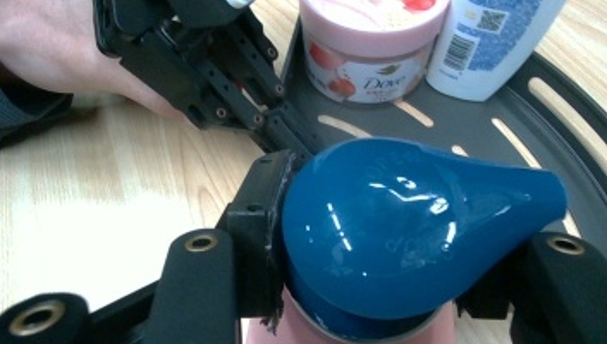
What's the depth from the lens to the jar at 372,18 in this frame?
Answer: The depth is 212mm.
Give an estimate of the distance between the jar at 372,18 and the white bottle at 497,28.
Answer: About 74mm apart.
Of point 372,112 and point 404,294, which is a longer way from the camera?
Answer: Point 372,112 is further.
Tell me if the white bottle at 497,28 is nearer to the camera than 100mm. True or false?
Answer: false
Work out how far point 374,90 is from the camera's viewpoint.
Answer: I'd say 248mm.
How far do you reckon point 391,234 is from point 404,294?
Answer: I'd say 11mm.
